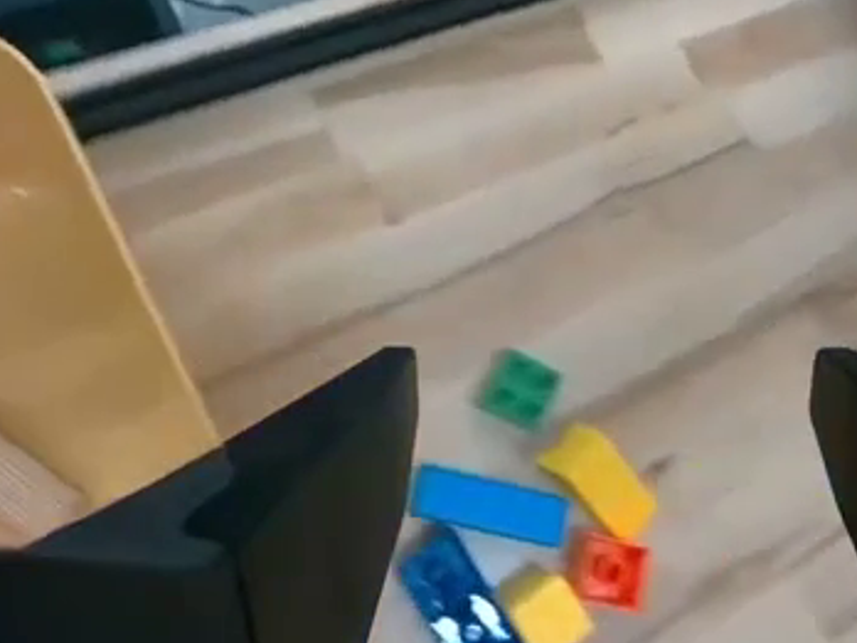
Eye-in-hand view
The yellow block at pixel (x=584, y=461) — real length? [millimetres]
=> 65
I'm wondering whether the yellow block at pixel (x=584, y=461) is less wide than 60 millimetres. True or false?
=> True
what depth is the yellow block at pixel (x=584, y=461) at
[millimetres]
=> 402
